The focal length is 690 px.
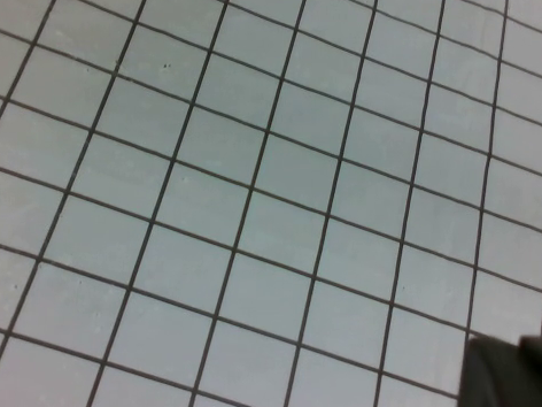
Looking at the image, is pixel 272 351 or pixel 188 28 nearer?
pixel 272 351

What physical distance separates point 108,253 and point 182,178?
2.38 inches

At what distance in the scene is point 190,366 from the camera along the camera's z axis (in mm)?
357

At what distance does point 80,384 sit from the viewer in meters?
0.34

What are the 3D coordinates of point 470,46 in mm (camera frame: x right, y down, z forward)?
(138, -109, 496)

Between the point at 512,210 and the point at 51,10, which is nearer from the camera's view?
the point at 51,10

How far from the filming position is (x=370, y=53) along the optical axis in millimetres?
467

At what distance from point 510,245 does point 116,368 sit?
0.25 meters

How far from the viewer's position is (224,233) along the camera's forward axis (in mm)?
388

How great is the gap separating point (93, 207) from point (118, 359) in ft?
0.27

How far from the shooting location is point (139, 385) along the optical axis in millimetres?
346

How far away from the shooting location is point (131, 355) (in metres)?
0.35

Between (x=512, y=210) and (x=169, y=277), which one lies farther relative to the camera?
(x=512, y=210)

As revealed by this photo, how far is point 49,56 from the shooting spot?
1.287 ft

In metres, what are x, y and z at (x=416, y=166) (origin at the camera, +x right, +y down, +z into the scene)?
(0.091, -0.024, 0.446)

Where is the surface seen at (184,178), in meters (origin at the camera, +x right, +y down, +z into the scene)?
(-0.049, -0.014, 0.392)

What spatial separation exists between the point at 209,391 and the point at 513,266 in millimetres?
209

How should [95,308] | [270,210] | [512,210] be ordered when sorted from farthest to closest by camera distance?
[512,210] > [270,210] > [95,308]

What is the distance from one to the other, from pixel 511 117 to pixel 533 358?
0.40 metres

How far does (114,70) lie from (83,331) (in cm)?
15.2

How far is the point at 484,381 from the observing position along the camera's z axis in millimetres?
105

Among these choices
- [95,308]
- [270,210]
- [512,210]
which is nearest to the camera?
[95,308]

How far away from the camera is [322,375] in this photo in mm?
378
